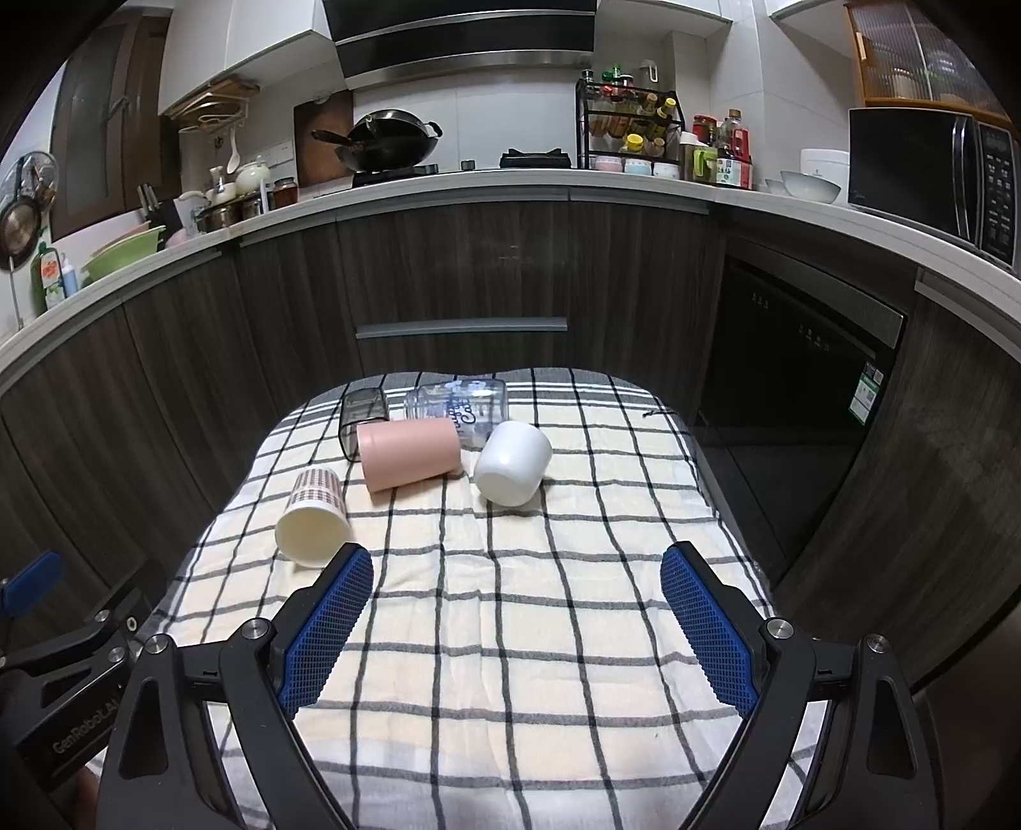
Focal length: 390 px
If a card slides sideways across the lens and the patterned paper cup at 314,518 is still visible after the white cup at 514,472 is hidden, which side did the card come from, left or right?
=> right
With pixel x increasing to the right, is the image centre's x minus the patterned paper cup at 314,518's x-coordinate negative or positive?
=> positive
